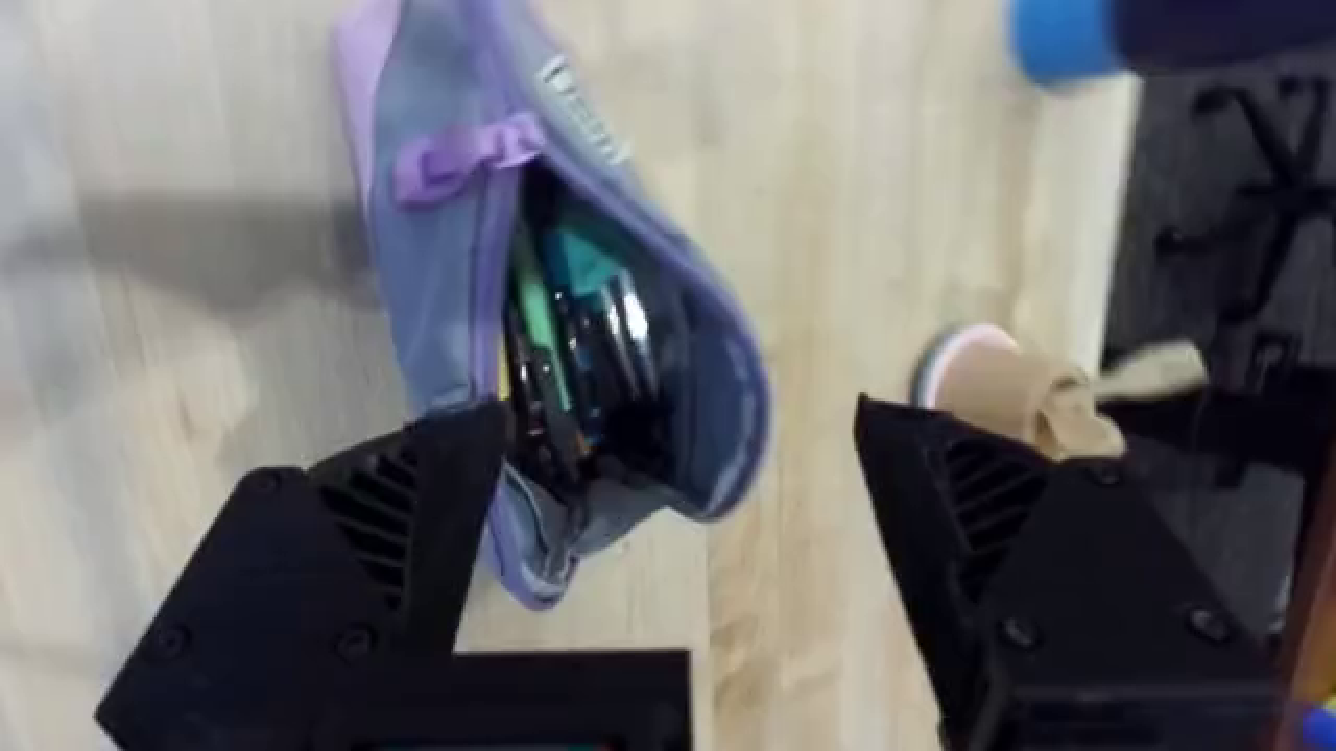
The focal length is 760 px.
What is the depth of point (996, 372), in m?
0.410
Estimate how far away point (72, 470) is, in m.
0.262
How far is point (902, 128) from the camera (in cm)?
39.7
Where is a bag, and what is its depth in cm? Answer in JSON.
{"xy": [497, 184], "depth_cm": 21.4}
